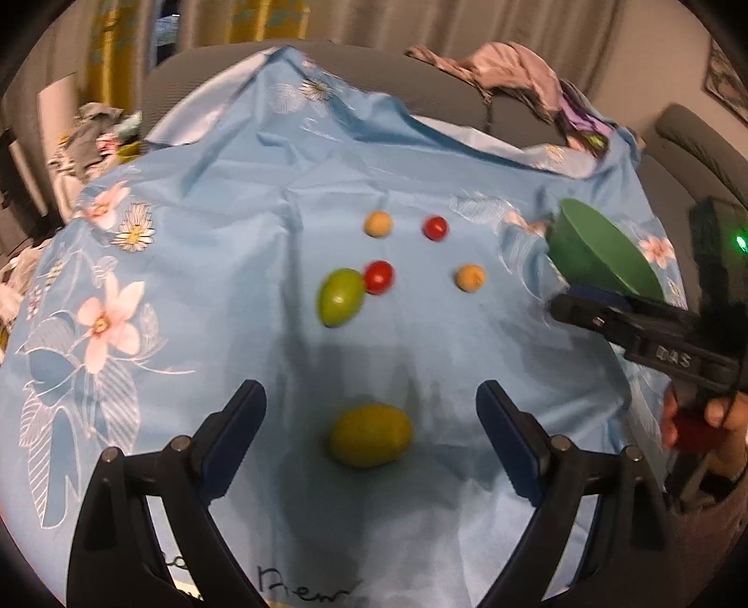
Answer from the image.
If the yellow-green fruit seen at (372, 436) and the dark red tomato seen at (380, 273) swapped places, would the yellow-green fruit seen at (372, 436) look smaller to the camera afterward? -> yes
Suppose the green bowl seen at (588, 249) gets flicked horizontally so it leaves the picture as soon as possible. Does it go right or left? -> right
To drag the blue floral cloth seen at (190, 264) away from the centre of the photo, which way should it be pulled, right or left? -> left
